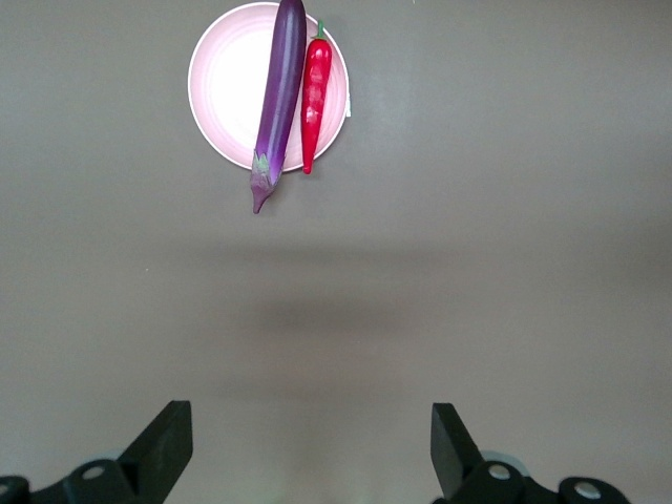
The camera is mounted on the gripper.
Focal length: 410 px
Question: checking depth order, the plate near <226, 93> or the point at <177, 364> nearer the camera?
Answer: The plate near <226, 93>.

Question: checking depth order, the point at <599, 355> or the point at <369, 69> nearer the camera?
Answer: The point at <369, 69>.

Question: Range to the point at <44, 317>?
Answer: Approximately 58.3 cm.

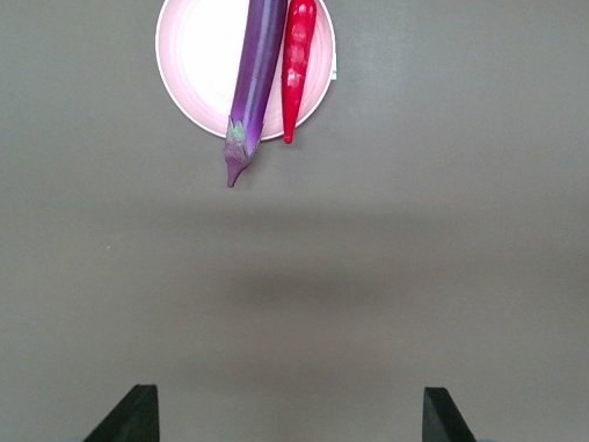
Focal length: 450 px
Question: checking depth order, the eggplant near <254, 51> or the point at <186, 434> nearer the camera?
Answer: The eggplant near <254, 51>.

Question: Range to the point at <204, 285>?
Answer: Approximately 58.2 cm.

